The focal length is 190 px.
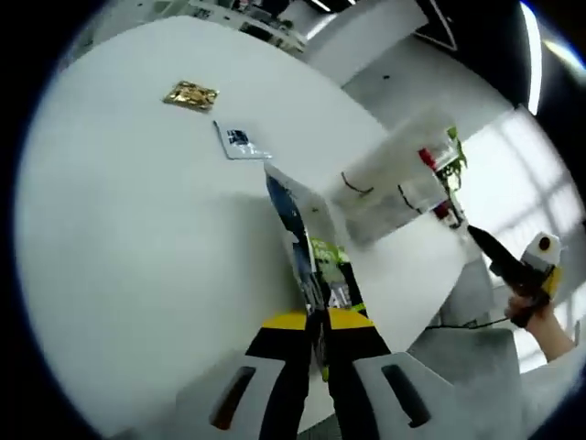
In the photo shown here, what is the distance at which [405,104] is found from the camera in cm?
214.2

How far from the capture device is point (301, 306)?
0.144m

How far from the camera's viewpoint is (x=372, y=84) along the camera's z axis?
8.038 feet

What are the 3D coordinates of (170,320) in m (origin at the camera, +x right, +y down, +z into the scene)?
(-0.082, 0.055, 0.080)

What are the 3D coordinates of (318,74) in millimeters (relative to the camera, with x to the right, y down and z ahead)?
(31, -766, 765)

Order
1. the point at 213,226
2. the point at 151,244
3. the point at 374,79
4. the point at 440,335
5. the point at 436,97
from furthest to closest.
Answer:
the point at 374,79 → the point at 436,97 → the point at 440,335 → the point at 213,226 → the point at 151,244

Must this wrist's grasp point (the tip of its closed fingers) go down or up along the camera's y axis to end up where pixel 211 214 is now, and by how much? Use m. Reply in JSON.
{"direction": "up", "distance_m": 0.059}

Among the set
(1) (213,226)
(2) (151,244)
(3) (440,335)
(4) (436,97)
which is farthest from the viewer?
(4) (436,97)

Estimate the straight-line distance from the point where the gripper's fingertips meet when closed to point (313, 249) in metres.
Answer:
0.035

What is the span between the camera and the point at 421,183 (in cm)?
16.9

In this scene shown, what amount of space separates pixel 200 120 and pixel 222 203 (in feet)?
0.358

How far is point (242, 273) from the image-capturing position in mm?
127

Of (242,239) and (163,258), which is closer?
(163,258)

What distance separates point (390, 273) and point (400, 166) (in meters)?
0.149

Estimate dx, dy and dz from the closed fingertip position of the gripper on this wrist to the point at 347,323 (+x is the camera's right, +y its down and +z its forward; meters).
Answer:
(0.020, -0.003, -0.039)

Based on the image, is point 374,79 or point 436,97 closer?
point 436,97

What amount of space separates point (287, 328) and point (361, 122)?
2.632 ft

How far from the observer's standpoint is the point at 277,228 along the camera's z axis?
0.545ft

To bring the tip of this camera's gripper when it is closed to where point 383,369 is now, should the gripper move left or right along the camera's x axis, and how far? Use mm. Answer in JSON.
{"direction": "right", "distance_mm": 27}

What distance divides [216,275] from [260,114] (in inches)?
9.07

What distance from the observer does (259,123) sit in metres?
0.226

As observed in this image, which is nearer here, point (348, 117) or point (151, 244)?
point (151, 244)

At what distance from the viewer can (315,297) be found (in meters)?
0.115

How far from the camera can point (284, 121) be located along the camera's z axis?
271mm

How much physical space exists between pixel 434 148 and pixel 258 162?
204 mm

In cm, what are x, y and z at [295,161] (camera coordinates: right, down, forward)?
(-2.1, -8.0, 23.4)

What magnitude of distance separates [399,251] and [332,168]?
0.182 m
